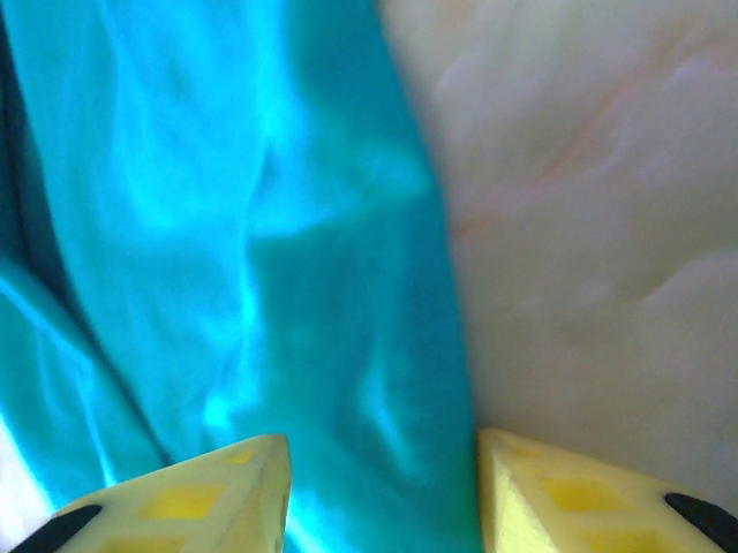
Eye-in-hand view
1. For my depth test, please say which of the spot at (251, 400) and the spot at (371, 220) is the farther object. Answer in a sentence.
The spot at (251, 400) is the more distant one.
2. I'd like the distance from the camera to the spot at (518, 105). Measure in millimetres. Answer in a sentence.
I'd say 75 millimetres.
3. Does the spot at (100, 220) or the spot at (140, 514) sit farther from the camera? Tell me briefly.
Probably the spot at (100, 220).
4. Roughly how far is the spot at (518, 105) from the spot at (521, 216) in the actual scene (millimetres)? Tell me briefly.
Just about 19 millimetres.
5. Is the spot at (575, 528) nearer than 74 millimetres to the camera or not? Answer yes or no.
Yes
6. what is distance of the spot at (521, 216) to the camera
Measure in millimetres. Tell me briefly.
Roughly 79 millimetres from the viewpoint.
